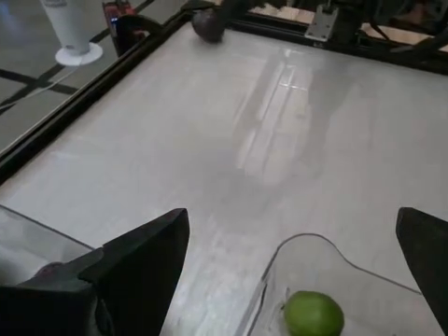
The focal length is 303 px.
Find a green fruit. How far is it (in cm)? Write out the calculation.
Pixel: (314, 313)
Edges: (284, 313), (342, 313)
Size in pixels = 342 - 284 = 58 px
True size ~ 5.1 cm
Depth = focal length * true size / size in pixels = 303 * 5.1 / 58 = 26.6 cm
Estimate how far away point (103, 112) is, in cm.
46.9
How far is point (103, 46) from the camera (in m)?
2.133
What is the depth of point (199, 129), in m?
0.464
